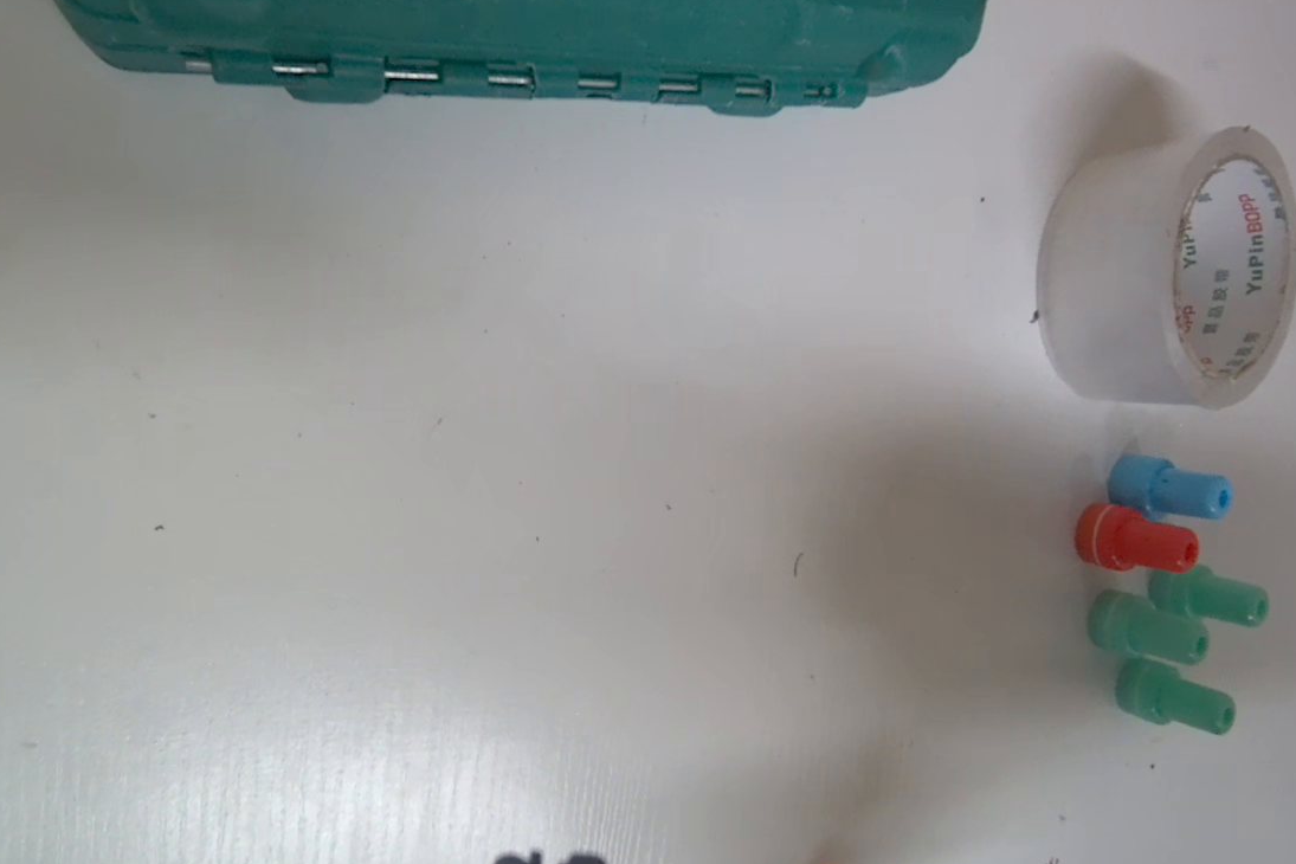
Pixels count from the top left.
From this photo, how wide is the tape roll?
105 mm
